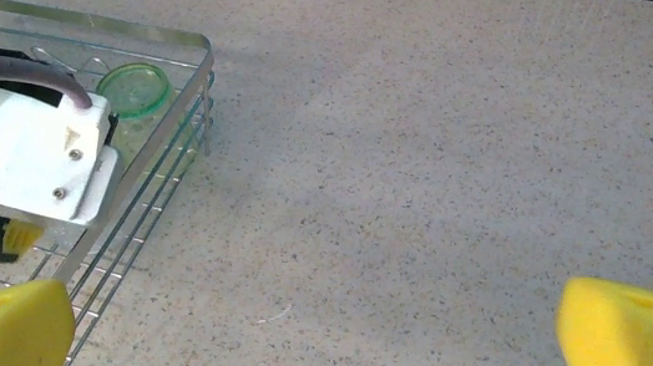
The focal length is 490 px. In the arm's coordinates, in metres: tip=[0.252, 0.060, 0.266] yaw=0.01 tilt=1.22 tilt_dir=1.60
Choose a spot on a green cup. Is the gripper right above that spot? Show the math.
Green cup: pixel (132, 86)
Going straight down, the gripper lands: below the picture
Gap right in the picture: about -0.141 m
Gap up in the picture: about 0.234 m
Picture right, in the arm's axes = (cos(yaw), sin(yaw)) = (cos(0.01), sin(0.01)) = (1.000, 0.010)
Picture up, in the arm's axes = (-sin(yaw), cos(yaw)) = (-0.010, 1.000)
Move = gap right * picture right + gap up * picture up = -0.141 * (1.000, 0.010) + 0.234 * (-0.010, 1.000) = (-0.143, 0.233) m
Goal = tip + move = (0.252, 0.060) + (-0.143, 0.233) = (0.109, 0.293) m
Length of the move = sqrt((-0.143)^2 + 0.233^2) = 0.273 m
Lined up (within 0.02 m)? 0.273 >= 0.02, so no
